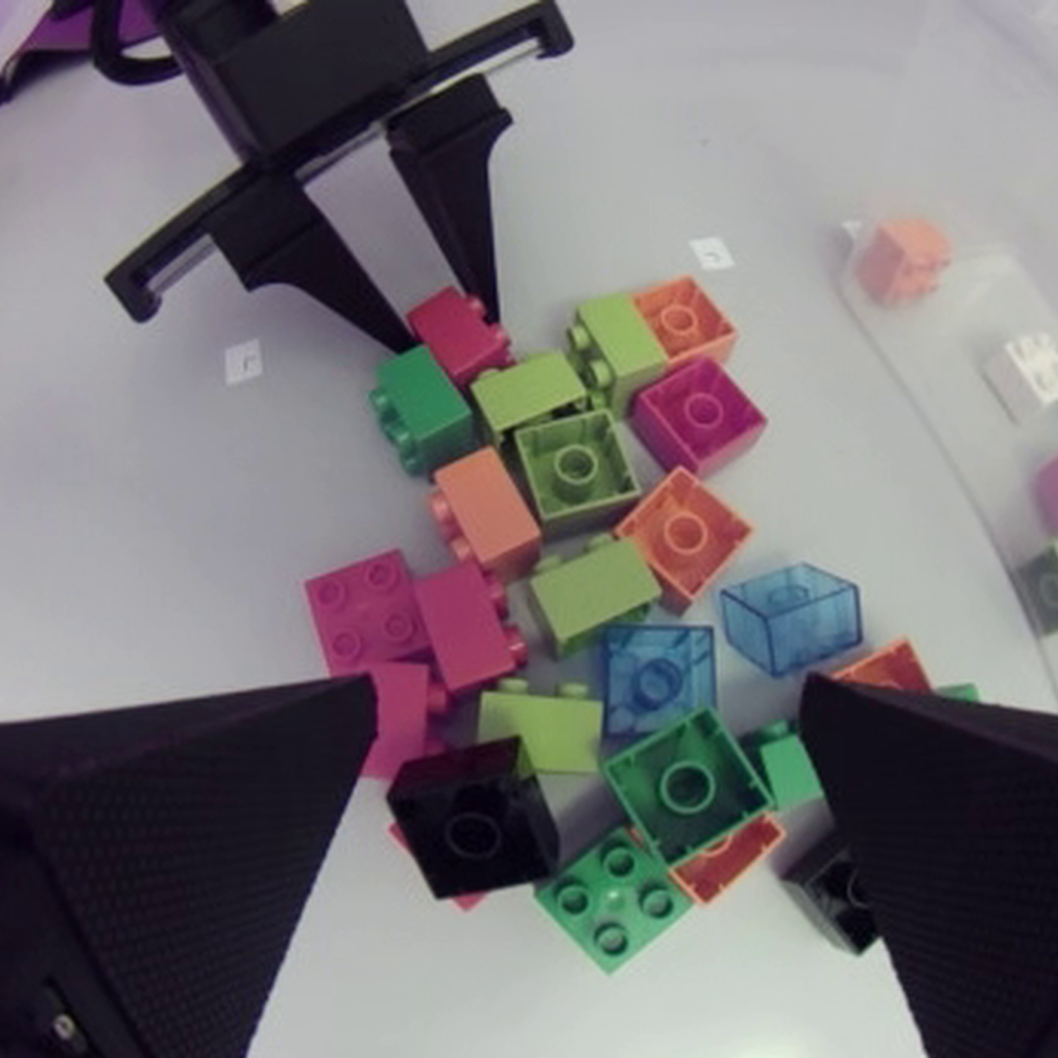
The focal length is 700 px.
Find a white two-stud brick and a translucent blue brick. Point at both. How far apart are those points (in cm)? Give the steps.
White two-stud brick: at (1029, 370), depth ≈ 18.8 cm
Translucent blue brick: at (657, 657), depth ≈ 19.1 cm
Offset in the image plane ≈ 14.9 cm
Depth offset = 19.1 − 18.8 = 0.3 cm
Distance = √(offset in the image plane² + depth offset²) = √(14.9² + 0.3²) = 14.9 cm
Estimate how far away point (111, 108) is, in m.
0.312
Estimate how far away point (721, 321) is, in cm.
23.9
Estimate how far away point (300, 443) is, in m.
0.230
